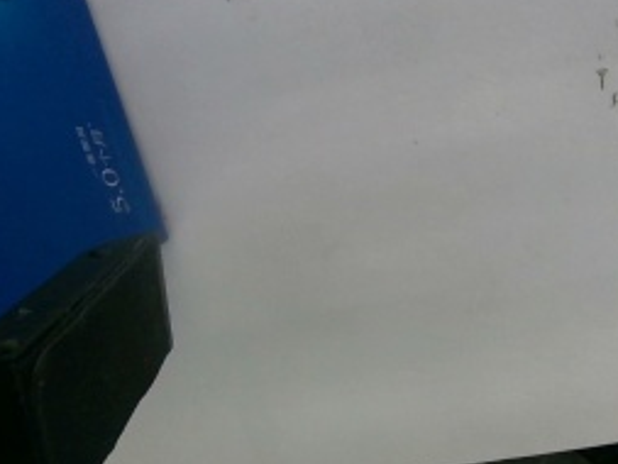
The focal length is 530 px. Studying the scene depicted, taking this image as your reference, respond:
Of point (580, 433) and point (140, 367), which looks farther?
point (580, 433)

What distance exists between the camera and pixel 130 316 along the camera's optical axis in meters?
0.091

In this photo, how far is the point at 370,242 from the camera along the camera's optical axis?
0.221 m

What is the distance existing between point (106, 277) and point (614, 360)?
217 millimetres

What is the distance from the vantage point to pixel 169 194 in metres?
0.227

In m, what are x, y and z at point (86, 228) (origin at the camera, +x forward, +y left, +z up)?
(0.178, 0.072, 0.001)

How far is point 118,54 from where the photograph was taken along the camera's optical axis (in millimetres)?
214

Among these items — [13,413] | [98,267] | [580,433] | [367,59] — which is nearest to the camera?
[13,413]

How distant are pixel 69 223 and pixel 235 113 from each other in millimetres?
77

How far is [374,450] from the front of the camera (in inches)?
9.79

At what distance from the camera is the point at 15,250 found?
0.147 m

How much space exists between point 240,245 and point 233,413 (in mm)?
84

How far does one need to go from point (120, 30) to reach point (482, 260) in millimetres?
172

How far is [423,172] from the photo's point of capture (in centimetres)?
20.9

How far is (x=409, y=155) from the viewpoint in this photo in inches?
8.21

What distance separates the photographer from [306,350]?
239 mm

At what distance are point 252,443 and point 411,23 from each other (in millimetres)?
200

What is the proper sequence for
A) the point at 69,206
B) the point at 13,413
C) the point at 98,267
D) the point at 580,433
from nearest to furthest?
the point at 13,413 → the point at 98,267 → the point at 69,206 → the point at 580,433

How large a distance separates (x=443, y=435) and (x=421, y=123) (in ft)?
0.468

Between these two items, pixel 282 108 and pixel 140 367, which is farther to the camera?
pixel 282 108

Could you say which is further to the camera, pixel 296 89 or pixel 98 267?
pixel 296 89

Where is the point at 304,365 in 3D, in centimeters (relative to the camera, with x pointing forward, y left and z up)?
(24.1, 0.2, -6.0)

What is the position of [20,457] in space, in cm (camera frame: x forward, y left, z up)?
(6.6, 3.4, -2.7)
